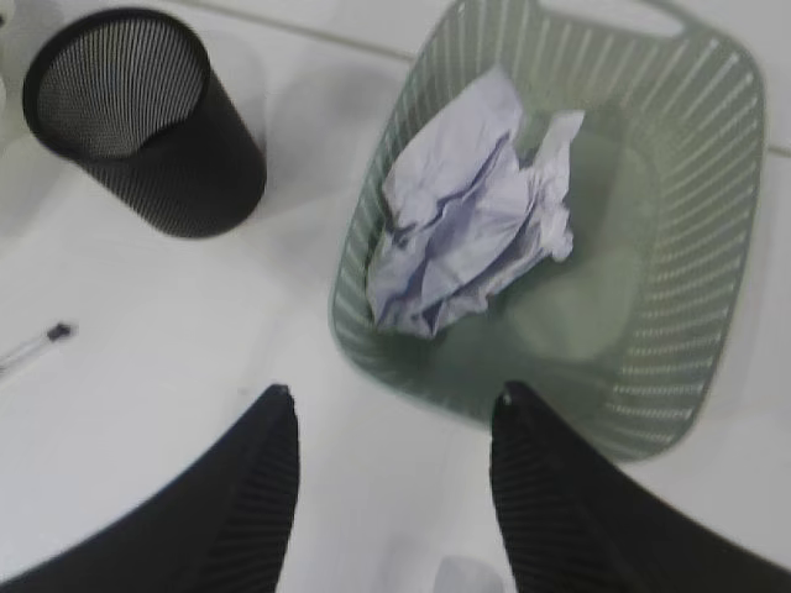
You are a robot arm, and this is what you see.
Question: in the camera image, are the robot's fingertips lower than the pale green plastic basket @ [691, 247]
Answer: Yes.

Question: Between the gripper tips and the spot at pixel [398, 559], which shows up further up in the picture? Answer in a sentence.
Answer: The gripper tips are further up in the picture.

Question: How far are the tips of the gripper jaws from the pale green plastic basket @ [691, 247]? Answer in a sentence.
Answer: The Euclidean distance from the gripper fingertips to the pale green plastic basket @ [691, 247] is 232 mm.

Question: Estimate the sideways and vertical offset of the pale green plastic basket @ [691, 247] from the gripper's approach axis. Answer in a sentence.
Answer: Move the gripper 150 mm to the right and 39 mm down.

